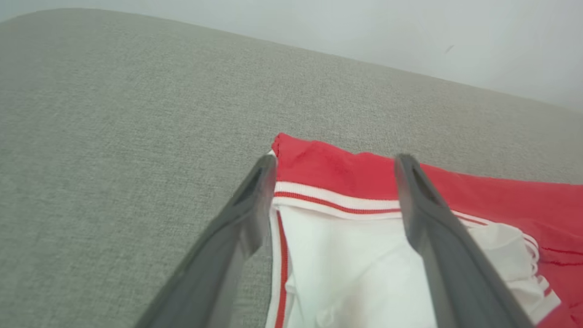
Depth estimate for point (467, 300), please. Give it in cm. around 5.9 cm
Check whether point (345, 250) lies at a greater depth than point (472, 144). no
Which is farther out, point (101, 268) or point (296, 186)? point (296, 186)
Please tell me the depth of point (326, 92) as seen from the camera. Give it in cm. around 29.8 cm
